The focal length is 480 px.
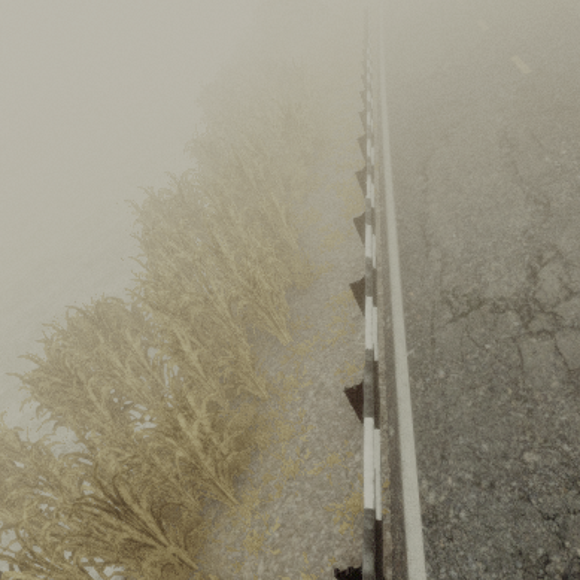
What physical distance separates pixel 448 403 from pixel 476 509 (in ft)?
4.42

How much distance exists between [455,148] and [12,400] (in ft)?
39.7

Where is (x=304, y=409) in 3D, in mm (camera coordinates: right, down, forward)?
(220, 1710, 6619)

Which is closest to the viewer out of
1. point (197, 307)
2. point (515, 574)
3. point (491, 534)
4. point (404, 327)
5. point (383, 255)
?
point (515, 574)

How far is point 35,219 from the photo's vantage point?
3209cm

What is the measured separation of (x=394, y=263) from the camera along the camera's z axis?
326 inches

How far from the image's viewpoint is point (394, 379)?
6136 millimetres

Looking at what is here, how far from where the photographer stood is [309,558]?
189 inches

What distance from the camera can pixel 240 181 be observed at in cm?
1249

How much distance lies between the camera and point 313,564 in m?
4.73

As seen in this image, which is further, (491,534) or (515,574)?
(491,534)

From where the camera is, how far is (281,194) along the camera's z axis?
13.3 m

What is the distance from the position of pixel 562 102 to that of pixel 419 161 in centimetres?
296

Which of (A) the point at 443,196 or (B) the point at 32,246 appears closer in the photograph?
(A) the point at 443,196

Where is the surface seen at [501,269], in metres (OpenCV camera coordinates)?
(3.02, -0.27, 6.78)

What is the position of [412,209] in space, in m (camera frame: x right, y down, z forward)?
(2.40, -1.52, 9.44)

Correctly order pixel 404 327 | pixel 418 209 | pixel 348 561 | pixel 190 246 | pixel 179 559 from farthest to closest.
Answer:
pixel 190 246
pixel 418 209
pixel 404 327
pixel 179 559
pixel 348 561

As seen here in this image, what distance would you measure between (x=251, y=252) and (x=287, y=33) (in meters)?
31.6

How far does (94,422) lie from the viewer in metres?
7.39

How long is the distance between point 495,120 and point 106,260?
1326 centimetres

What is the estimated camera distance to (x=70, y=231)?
79.7 ft

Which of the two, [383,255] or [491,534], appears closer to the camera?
[491,534]
